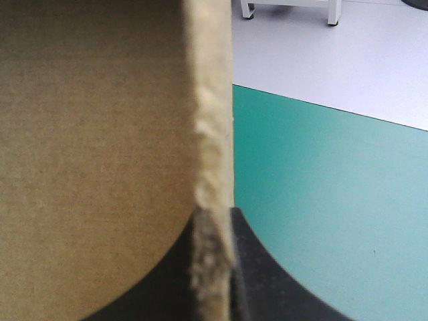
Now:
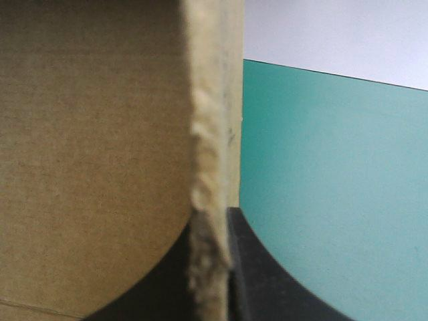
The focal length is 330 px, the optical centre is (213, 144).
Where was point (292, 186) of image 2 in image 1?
[277, 193]
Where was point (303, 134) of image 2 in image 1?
[291, 151]
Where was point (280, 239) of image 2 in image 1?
[261, 234]
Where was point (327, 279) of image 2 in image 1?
[295, 268]
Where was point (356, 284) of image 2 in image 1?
[318, 273]
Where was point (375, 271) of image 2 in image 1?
[335, 265]
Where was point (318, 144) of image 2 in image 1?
[302, 160]
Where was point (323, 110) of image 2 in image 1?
[310, 133]
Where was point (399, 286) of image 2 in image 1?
[353, 278]
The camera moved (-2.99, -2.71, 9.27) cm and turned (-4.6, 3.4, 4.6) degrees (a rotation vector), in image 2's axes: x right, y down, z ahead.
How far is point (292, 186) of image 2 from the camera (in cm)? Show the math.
In image 1: (277, 193)
Lens distortion: small
Without the rotation = (277, 193) rotated by (4.6, -3.4, -4.6) degrees = (259, 161)
Shift in x = 259 - 292 = -33 px
Pixels from centre = 259 - 213 = 46 px
Depth = (focal length × move right - pixels from centre × move ahead) / shift = (330 × (-2.99) - 46 × 9.27) / (-33) = (-986.7 - 426.42) / (-33) = -1413.12 / (-33) = 42.8 cm
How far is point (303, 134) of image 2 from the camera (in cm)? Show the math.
In image 1: (291, 151)
Lens distortion: small
Without the rotation = (291, 151) rotated by (4.6, -3.4, -4.6) degrees = (270, 119)
Shift in x = 270 - 303 = -33 px
Pixels from centre = 270 - 213 = 57 px
Depth = (focal length × move right - pixels from centre × move ahead) / shift = (330 × (-2.99) - 57 × 9.27) / (-33) = (-986.7 - 528.39) / (-33) = -1515.09 / (-33) = 45.9 cm
